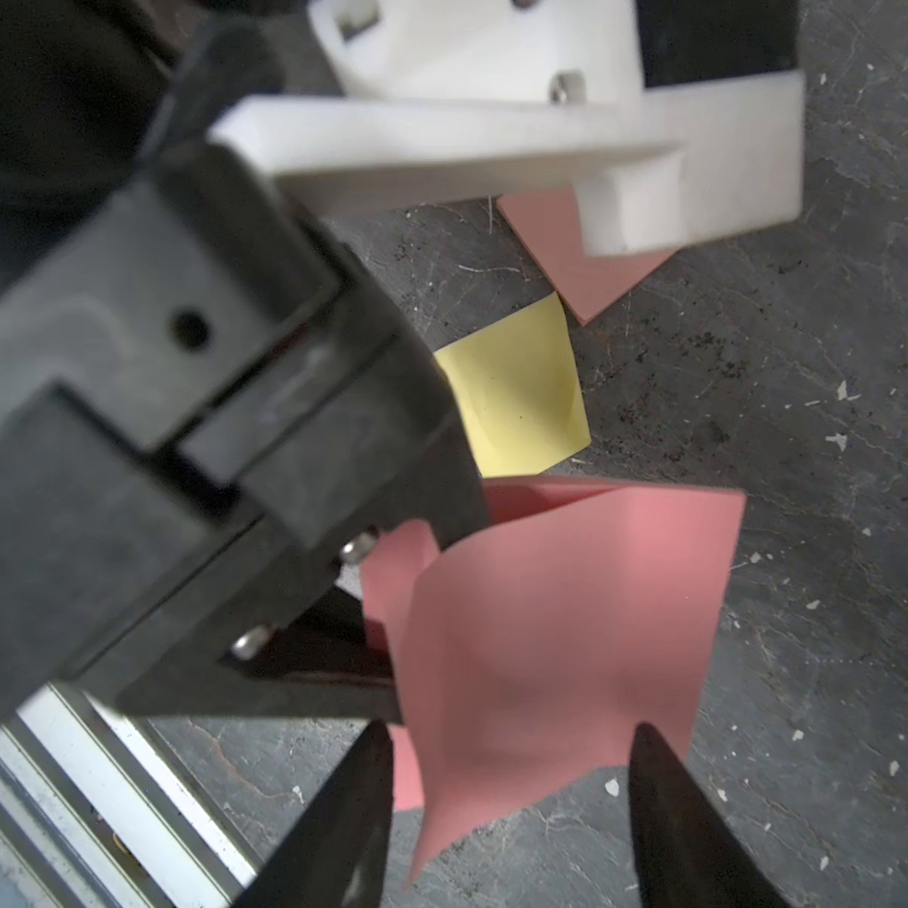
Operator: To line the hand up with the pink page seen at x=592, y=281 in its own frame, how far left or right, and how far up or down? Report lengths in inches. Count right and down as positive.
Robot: [1.4, -1.8]
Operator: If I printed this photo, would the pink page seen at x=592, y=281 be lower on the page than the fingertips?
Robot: no
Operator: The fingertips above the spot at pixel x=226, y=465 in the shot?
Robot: no
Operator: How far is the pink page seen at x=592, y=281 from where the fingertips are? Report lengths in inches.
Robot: 8.7
